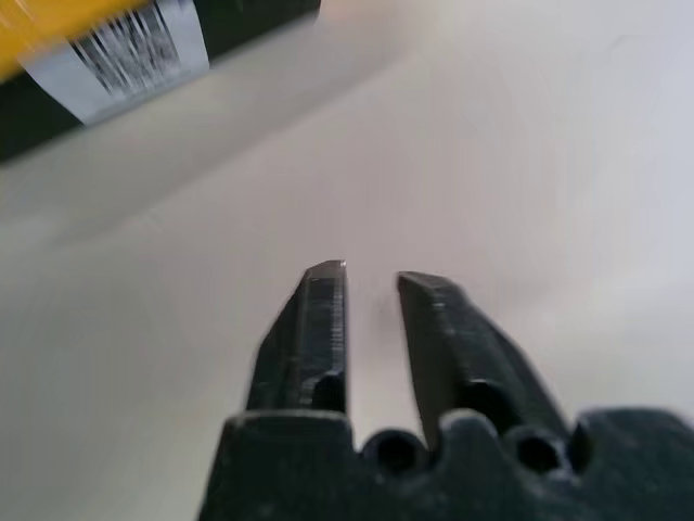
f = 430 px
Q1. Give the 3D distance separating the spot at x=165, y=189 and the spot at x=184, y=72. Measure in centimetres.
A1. 5

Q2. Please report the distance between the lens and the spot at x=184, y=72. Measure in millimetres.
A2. 159

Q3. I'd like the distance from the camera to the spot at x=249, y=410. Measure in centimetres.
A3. 7

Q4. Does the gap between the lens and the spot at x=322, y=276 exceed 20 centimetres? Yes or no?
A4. no

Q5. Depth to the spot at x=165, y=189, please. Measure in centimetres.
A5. 15

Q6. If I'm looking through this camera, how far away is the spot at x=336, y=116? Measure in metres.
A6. 0.16

